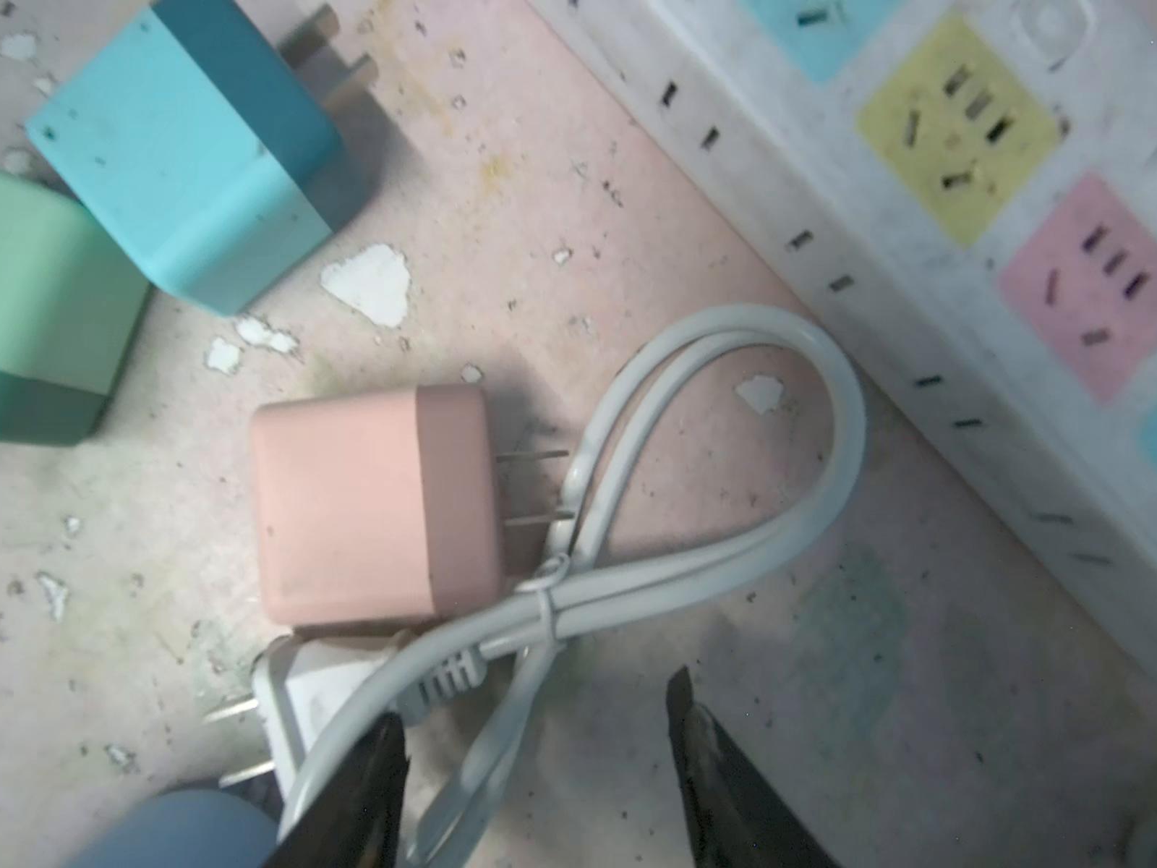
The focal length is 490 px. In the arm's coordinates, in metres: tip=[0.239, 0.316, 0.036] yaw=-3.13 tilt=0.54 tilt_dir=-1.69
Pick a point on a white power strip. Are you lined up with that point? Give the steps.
White power strip: pixel (1031, 333)
Spot straight below the gripper: (527, 693)
Gap right in the image ≈ 0.103 m
Gap up in the image ≈ 0.076 m
Image right, in the arm's axes = (cos(yaw), sin(yaw)) = (cos(-3.13), sin(-3.13)) = (-1.000, -0.012)
Image up, in the arm's axes = (-sin(yaw), cos(yaw)) = (0.012, -1.000)
Move = gap right · image right + gap up · image up = 0.103 · (-1.000, -0.012) + 0.076 · (0.012, -1.000) = (-0.102, -0.077) m
Target = tip + move = (0.239, 0.316) + (-0.102, -0.077) = (0.137, 0.239) m
Length of the move = √((-0.102)² + (-0.077)²) = 0.128 m
Lined up (within 0.02 m)? 0.128 ≥ 0.02, so no
